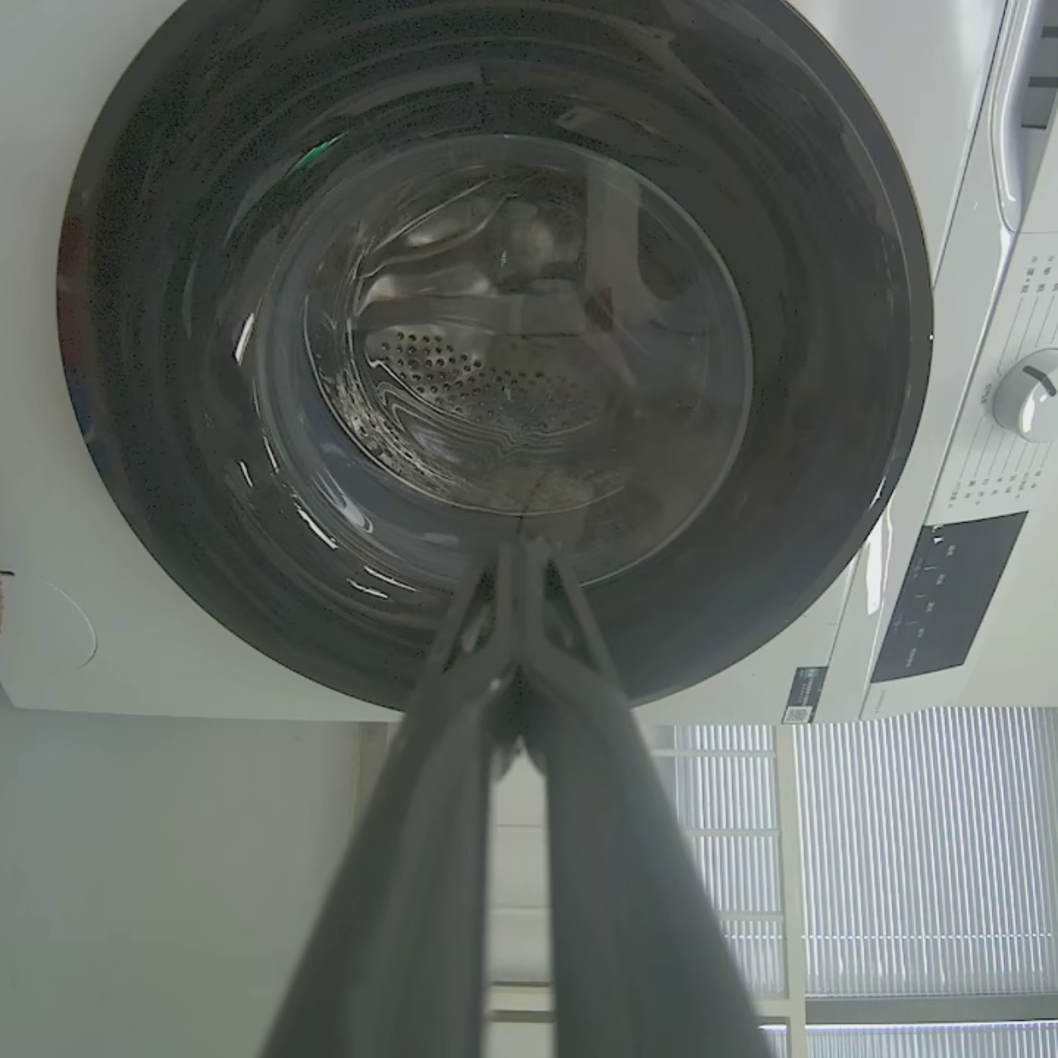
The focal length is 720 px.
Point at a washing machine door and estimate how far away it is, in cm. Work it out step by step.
Location: (863, 368)
Endpoints: (63, 354), (929, 354)
Size in pixels = 929 - 63 = 866 px
Actual size ≈ 49.4 cm
Distance = focal length * actual size / size in pixels = 720 * 49.4 / 866 = 41.1 cm
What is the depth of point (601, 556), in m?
0.524
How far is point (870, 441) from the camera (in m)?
0.430
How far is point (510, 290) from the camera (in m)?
0.465
